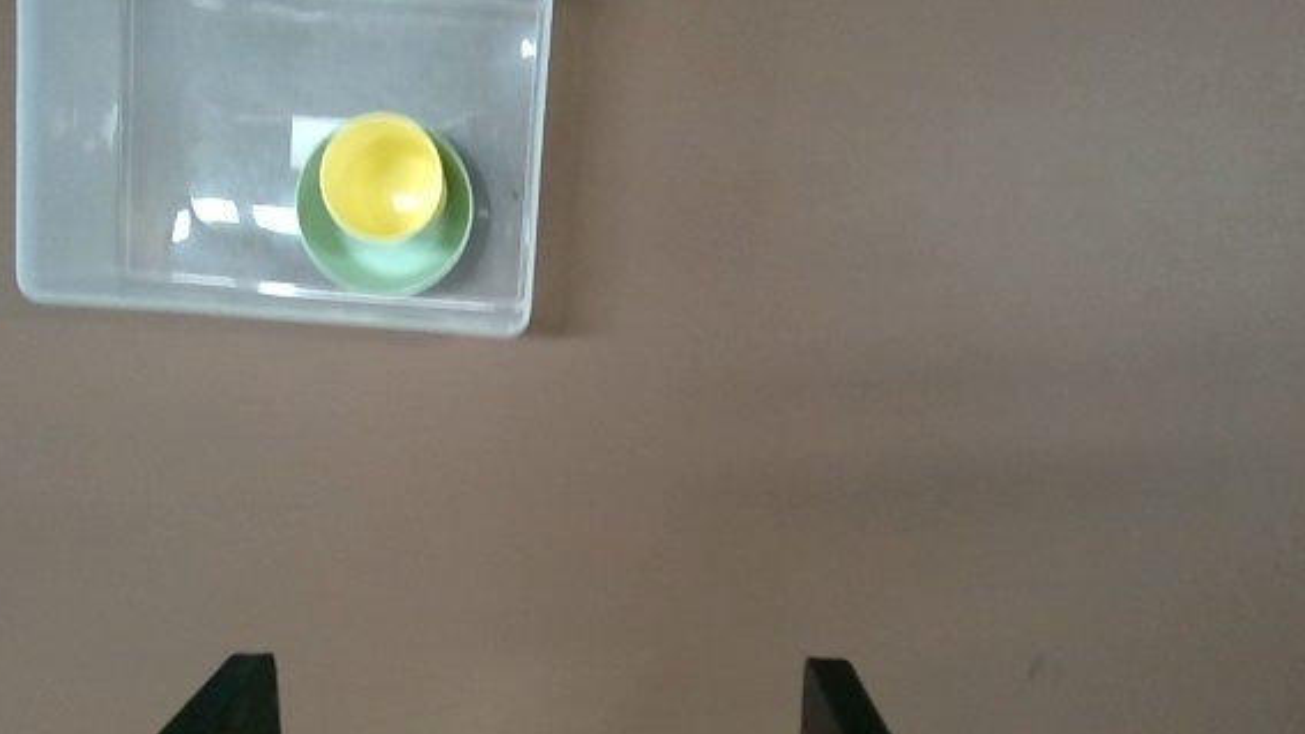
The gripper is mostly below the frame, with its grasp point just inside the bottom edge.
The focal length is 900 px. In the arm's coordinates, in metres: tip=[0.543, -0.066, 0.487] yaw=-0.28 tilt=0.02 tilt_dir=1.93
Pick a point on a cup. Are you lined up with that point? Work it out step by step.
Cup: at (383, 176)
Where the gripper would land: (592, 413)
Gap right in the image ≈ -0.124 m
Gap up in the image ≈ 0.159 m
Image right, in the arm's axes = (cos(yaw), sin(yaw)) = (cos(-0.28), sin(-0.28)) = (0.961, -0.276)
Image up, in the arm's axes = (-sin(yaw), cos(yaw)) = (0.276, 0.961)
Move = gap right · image right + gap up · image up = -0.124 · (0.961, -0.276) + 0.159 · (0.276, 0.961) = (-0.075, 0.187) m
Target = tip + move = (0.543, -0.066) + (-0.075, 0.187) = (0.468, 0.121) m
Length of the move = √((-0.075)² + 0.187²) = 0.201 m
Lined up (within 0.02 m)? 0.201 ≥ 0.02, so no
